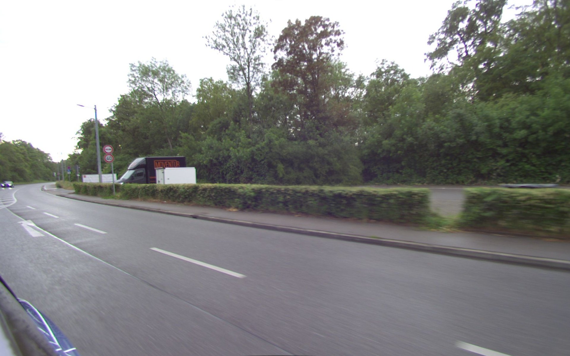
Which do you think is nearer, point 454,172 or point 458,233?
point 458,233

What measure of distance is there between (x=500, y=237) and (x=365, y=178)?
72.2 feet

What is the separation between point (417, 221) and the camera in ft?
24.1

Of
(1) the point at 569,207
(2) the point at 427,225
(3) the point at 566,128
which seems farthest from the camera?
(3) the point at 566,128

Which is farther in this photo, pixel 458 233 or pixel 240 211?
pixel 240 211

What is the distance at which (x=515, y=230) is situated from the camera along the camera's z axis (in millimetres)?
6074

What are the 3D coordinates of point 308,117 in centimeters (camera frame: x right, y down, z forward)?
(282, -584, 3013)

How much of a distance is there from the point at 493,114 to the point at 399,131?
20.6 feet

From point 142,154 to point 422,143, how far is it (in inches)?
1753

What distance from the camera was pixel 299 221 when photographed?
28.7 feet

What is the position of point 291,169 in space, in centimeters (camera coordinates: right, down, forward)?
(102, -69, 2775)

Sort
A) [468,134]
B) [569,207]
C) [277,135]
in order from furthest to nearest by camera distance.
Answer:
[277,135], [468,134], [569,207]

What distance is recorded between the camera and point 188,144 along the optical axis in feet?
125

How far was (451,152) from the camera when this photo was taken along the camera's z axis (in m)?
21.5

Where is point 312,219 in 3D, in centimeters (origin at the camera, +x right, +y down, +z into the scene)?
(99, 126, 913)

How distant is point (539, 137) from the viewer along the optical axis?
18.1 meters

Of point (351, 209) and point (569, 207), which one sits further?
point (351, 209)

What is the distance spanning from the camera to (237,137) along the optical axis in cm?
3577

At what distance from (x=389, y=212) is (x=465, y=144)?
1704cm

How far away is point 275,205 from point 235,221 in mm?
1656

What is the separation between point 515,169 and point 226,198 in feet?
62.2

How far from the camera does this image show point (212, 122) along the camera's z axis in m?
44.1

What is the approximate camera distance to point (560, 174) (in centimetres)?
1785
